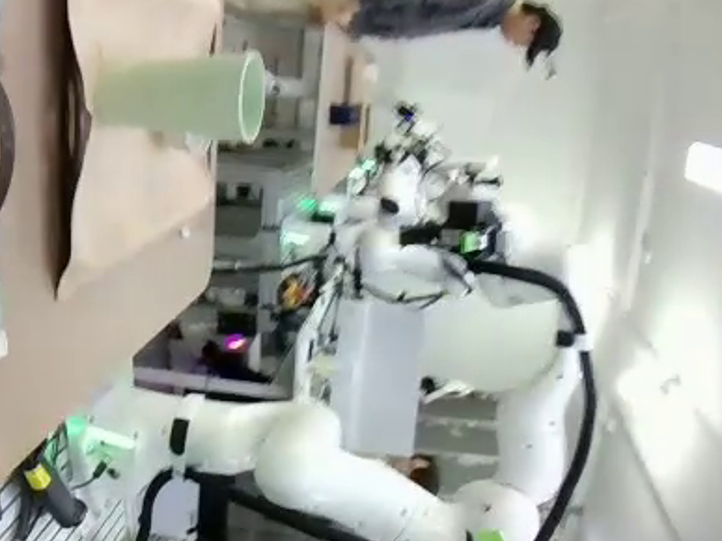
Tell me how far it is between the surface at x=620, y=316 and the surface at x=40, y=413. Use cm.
~388.4 cm
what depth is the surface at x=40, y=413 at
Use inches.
~23.6 in
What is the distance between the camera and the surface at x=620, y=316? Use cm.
~397.6 cm
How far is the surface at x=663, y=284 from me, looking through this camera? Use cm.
~339.2 cm
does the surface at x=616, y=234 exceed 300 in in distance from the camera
no
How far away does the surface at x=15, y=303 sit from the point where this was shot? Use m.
~0.546 m
